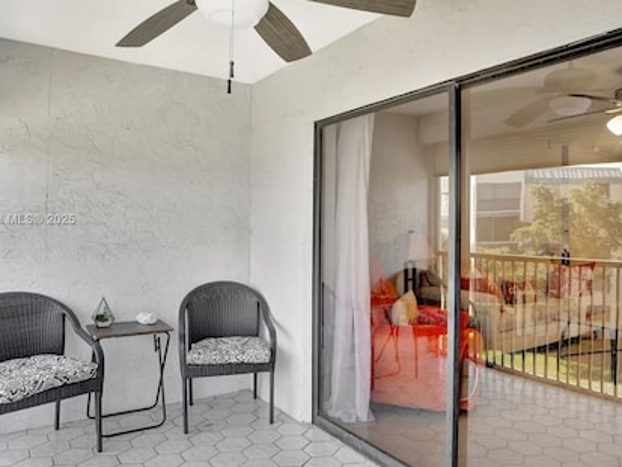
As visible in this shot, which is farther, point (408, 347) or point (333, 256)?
point (333, 256)

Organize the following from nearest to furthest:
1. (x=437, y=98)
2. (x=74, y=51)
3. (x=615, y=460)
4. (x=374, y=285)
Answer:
(x=615, y=460), (x=437, y=98), (x=374, y=285), (x=74, y=51)

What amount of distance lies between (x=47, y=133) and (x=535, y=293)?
3.25 meters

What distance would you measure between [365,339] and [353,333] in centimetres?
11

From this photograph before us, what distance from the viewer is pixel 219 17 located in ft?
6.14

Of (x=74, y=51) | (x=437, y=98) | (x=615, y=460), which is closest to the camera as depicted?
(x=615, y=460)

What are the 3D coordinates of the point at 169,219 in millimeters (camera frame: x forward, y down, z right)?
(4235, -111, -1060)

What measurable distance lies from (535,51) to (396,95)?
91 cm

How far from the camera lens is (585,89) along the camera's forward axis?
1.99 meters

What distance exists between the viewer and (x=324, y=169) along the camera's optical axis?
3.63 meters

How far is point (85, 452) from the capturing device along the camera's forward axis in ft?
11.0

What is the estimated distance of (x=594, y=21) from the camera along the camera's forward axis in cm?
187

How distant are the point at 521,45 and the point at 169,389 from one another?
3421 mm

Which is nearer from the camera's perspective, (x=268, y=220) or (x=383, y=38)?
(x=383, y=38)

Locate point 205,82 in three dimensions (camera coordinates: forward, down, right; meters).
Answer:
(4.33, -1.19, -0.82)

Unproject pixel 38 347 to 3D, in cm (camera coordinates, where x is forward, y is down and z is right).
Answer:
(359, 71, -169)

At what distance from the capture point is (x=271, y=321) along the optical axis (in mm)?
3960

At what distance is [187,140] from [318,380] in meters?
2.06

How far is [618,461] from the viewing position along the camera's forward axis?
1960mm

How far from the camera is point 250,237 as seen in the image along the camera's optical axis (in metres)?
4.50

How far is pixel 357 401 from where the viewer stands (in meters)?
3.38

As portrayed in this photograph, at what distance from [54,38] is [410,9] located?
8.48 feet
